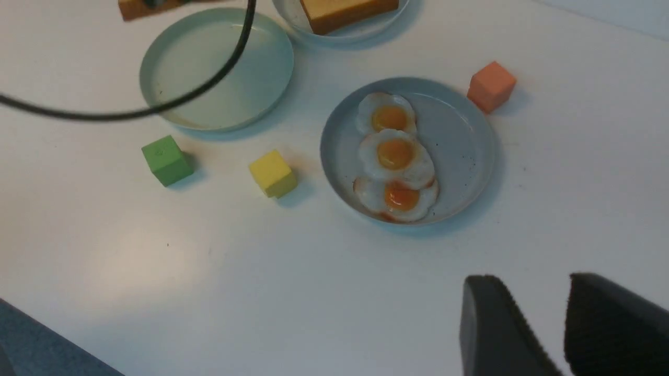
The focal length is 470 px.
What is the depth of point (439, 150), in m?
0.523
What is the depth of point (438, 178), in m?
0.509
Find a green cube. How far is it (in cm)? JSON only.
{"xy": [170, 167], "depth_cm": 51.0}
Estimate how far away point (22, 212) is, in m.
0.528
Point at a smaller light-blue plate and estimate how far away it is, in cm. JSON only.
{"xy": [189, 53], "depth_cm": 60.9}
